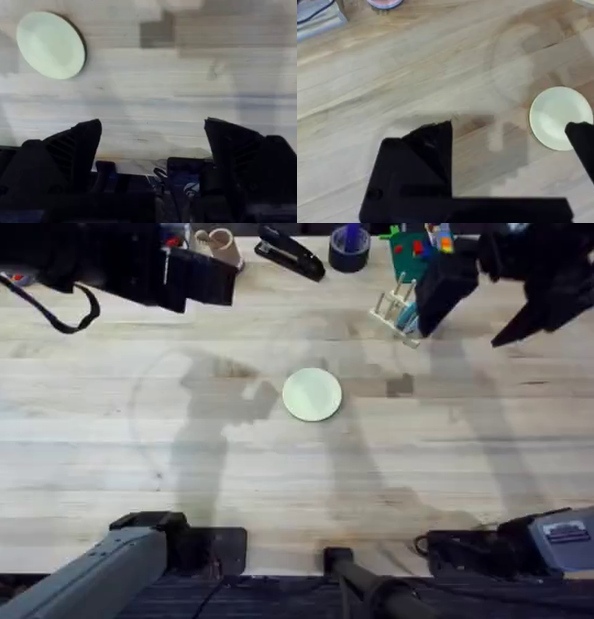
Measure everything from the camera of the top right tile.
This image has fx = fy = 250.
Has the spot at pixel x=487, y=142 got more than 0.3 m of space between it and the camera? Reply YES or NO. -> YES
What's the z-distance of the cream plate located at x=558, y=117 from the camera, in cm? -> about 44.7 cm
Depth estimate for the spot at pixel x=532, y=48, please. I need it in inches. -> about 18.4 in
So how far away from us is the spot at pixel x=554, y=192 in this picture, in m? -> about 0.437 m
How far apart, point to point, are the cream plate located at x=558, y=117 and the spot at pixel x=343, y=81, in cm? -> about 39.0 cm
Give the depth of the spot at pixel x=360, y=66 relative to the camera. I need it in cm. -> about 45.9 cm
